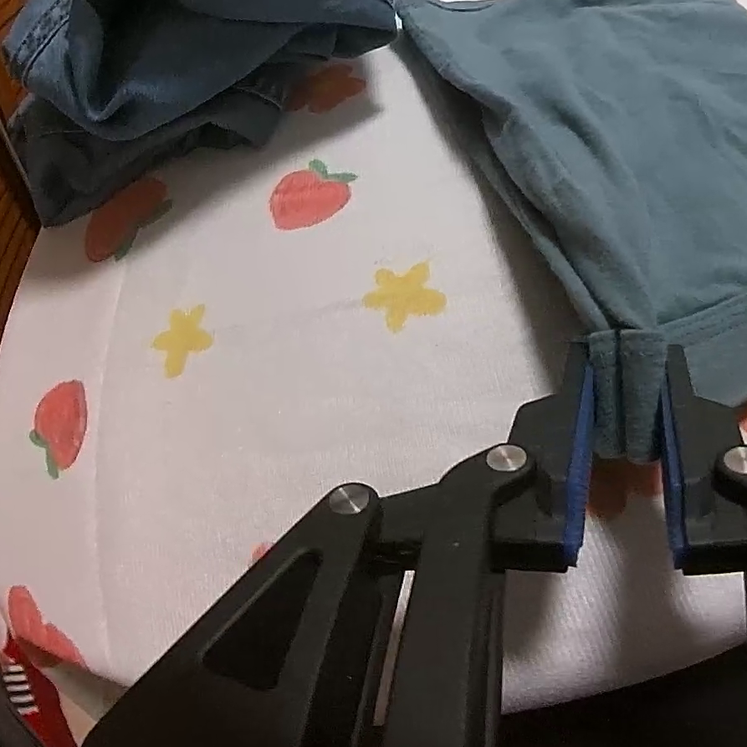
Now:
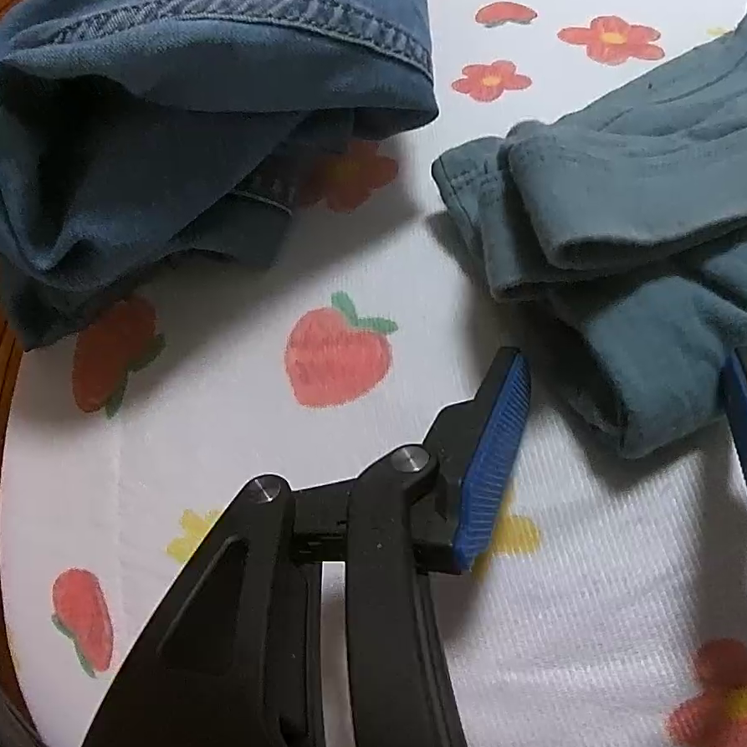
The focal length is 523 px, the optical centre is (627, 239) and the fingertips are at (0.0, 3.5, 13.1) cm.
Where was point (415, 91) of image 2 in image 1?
[383, 15]
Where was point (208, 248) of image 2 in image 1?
[220, 124]
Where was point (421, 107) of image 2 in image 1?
[386, 27]
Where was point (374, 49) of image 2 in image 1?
out of view
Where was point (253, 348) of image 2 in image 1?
[244, 199]
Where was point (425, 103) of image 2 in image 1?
[389, 24]
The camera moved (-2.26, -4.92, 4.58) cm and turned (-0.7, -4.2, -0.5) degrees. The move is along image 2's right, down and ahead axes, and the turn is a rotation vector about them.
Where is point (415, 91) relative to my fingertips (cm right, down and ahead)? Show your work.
Match in image 1: (383, 15)
Lens distortion: too large to triangulate
Depth by eye ~ 13.5 cm
Right of the camera ~ -6.0 cm
Down from the camera ~ -4.2 cm
Offset = (right, down, depth) - fingertips = (-6.0, -4.2, 13.5) - (0.0, 3.5, 13.1) = (-6.0, -7.7, 0.4) cm
Between the fingers? no
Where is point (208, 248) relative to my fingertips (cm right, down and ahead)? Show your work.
Match in image 1: (220, 124)
Lens distortion: too large to triangulate
Depth by eye ~ 11.4 cm
Right of the camera ~ -12.0 cm
Down from the camera ~ 0.2 cm
Offset = (right, down, depth) - fingertips = (-12.0, 0.2, 11.4) - (0.0, 3.5, 13.1) = (-12.0, -3.3, -1.7) cm
Between the fingers? no
